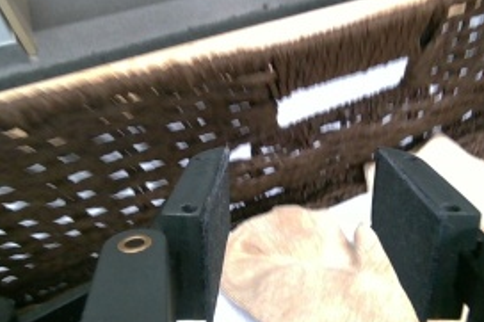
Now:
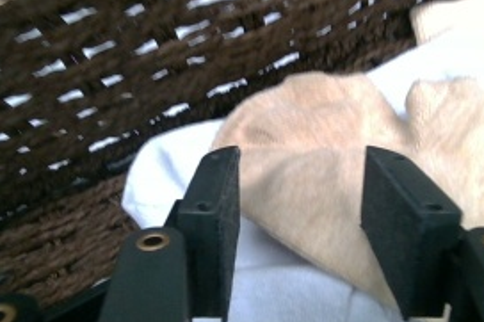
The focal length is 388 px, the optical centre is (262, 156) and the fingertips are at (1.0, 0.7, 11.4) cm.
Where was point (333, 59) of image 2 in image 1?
[308, 193]
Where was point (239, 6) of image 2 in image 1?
[249, 164]
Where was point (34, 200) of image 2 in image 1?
[75, 280]
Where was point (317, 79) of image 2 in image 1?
[295, 210]
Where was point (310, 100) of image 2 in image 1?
[289, 226]
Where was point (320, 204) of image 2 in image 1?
[291, 303]
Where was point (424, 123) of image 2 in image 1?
[364, 252]
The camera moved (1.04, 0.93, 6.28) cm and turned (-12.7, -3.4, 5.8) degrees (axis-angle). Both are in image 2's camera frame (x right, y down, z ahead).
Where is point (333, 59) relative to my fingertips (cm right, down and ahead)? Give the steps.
Match in image 1: (308, 193)
Lens distortion: small
With the camera's turn undone = (308, 193) rotated by (12.7, 3.4, -5.8) degrees = (331, 101)
Shift in y = 101 - 59 = 42 px
Pixels from centre = 101 - 156 = -55 px
Depth = (focal length * move down - pixels from centre * move ahead) / shift = (388 * 0.93 - (-55) * 6.28) / 42 = (360.84 - (-345.4)) / 42 = 706.24 / 42 = 16.8 cm
Right of the camera = (x - centre x) * depth / focal length = (333 - 262) * 16.8 / 388 = 3.1 cm
Down from the camera = (y - centre y) * depth / focal length = (59 - 156) * 16.8 / 388 = -4.2 cm
From the fingertips = (right, down, depth) - fingertips = (3.1, -4.2, 16.8) - (1.0, 0.7, 11.4) = (2.1, -4.9, 5.4) cm
Would the fingertips close on that exact spot? no
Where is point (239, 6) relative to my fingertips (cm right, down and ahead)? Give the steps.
Match in image 1: (249, 164)
Lens distortion: small
With the camera's turn undone = (249, 164) rotated by (12.7, 3.4, -5.8) degrees = (269, 77)
Shift in y = 77 - 6 = 71 px
Pixels from centre = 77 - 156 = -79 px
Depth = (focal length * move down - pixels from centre * move ahead) / shift = (388 * 0.93 - (-79) * 6.28) / 71 = (360.84 - (-496.12)) / 71 = 856.96 / 71 = 12.1 cm
Right of the camera = (x - centre x) * depth / focal length = (239 - 262) * 12.1 / 388 = -0.7 cm
Down from the camera = (y - centre y) * depth / focal length = (6 - 156) * 12.1 / 388 = -4.7 cm
From the fingertips = (right, down, depth) - fingertips = (-0.7, -4.7, 12.1) - (1.0, 0.7, 11.4) = (-1.7, -5.4, 0.7) cm
Would the fingertips close on that exact spot? no
